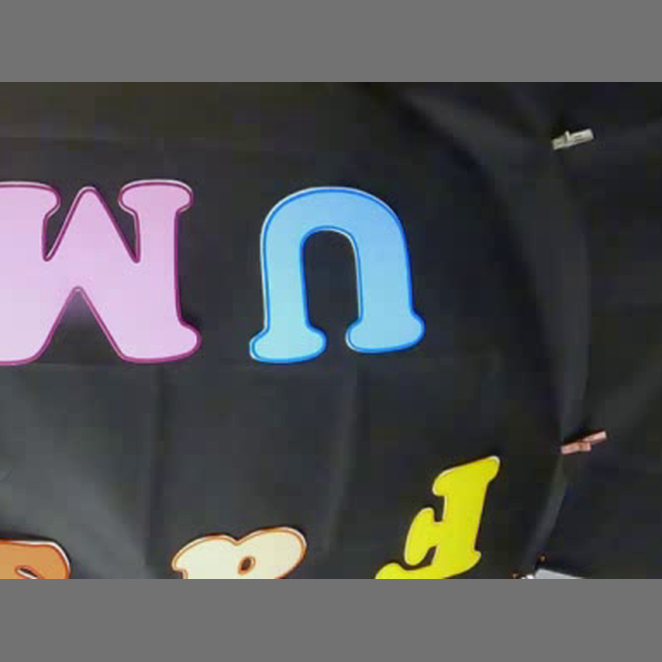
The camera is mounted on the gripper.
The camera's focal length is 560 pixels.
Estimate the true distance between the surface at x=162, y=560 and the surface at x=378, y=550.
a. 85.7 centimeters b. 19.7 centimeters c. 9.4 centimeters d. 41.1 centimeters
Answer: d.
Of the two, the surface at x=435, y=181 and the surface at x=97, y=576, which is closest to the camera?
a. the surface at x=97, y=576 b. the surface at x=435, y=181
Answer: a.
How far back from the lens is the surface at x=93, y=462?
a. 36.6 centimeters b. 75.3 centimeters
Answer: b.
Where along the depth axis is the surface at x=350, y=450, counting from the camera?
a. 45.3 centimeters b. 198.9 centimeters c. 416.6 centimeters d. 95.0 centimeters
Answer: d.
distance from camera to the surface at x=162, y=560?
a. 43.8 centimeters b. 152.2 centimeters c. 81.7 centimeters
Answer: c.
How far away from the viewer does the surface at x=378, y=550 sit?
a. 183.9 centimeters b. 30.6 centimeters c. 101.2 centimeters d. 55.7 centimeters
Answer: c.
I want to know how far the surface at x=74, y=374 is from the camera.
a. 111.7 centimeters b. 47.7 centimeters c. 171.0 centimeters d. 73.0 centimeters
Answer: d.
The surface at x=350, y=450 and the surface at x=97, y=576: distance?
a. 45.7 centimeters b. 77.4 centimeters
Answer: a.
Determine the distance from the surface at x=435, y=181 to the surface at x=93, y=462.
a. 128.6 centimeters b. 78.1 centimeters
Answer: b.
